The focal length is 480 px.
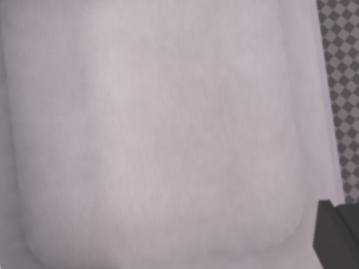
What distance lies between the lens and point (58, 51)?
466mm

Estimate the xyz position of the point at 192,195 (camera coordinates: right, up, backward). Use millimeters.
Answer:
(12, -58, -484)

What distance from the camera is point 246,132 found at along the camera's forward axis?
0.485 m

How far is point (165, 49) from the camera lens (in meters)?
0.474

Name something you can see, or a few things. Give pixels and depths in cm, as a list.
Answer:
- bin (149, 107): 47.6 cm

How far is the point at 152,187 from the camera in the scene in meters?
0.481

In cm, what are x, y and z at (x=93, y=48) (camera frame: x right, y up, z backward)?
(-8.6, 8.6, -46.8)

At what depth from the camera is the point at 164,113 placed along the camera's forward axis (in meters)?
0.477

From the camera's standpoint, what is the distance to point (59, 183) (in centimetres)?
47.4

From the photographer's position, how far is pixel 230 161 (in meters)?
0.485

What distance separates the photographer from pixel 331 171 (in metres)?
0.410
